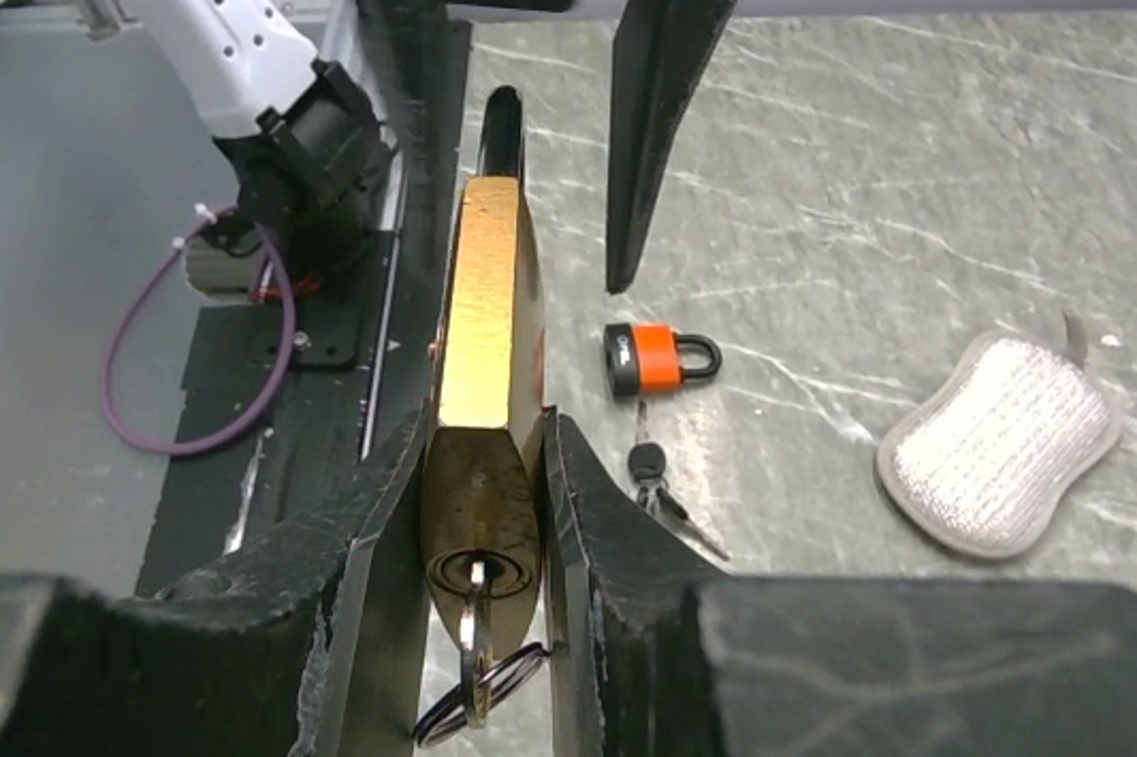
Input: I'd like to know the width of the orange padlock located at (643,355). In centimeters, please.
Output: about 4.3 cm
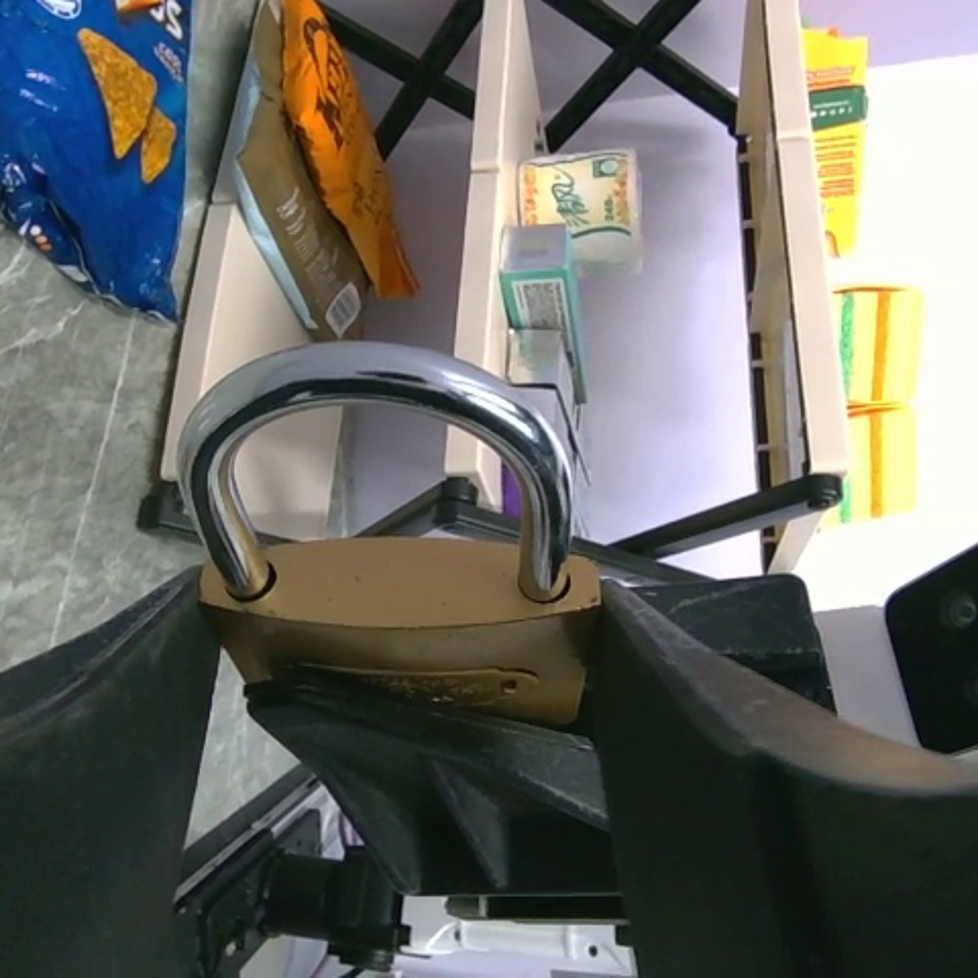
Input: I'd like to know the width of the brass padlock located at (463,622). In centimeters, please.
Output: about 5.6 cm
